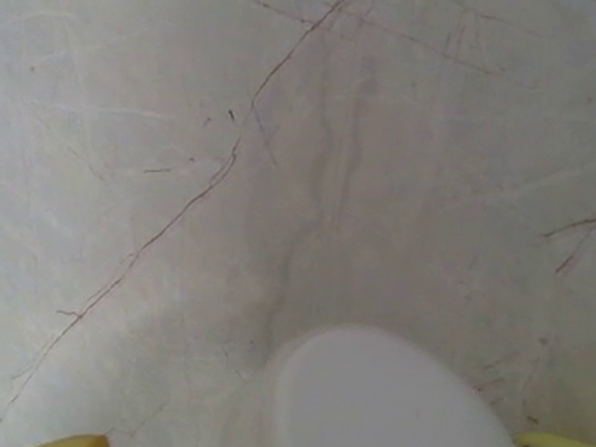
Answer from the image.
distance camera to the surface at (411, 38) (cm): 9.0
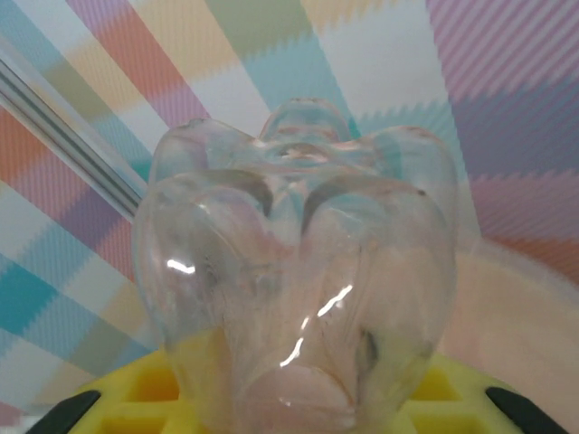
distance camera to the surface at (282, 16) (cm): 29.3
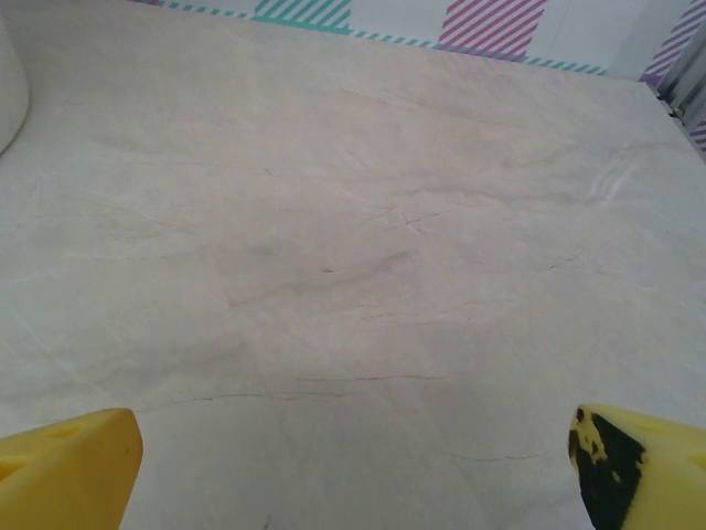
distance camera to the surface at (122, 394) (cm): 16.5
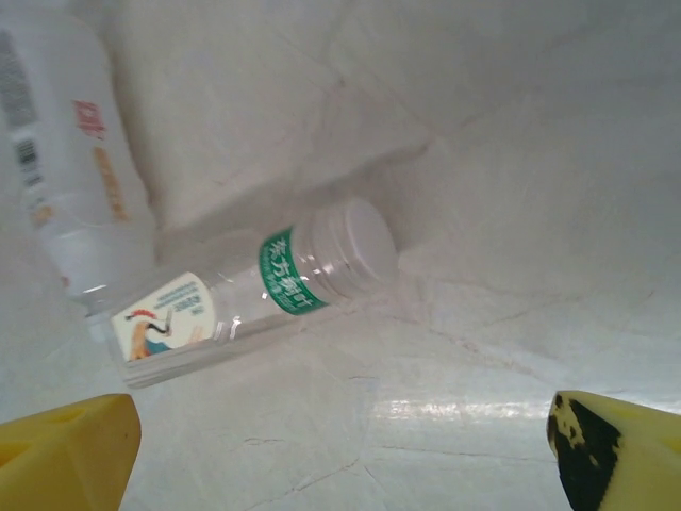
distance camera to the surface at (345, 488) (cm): 23.2
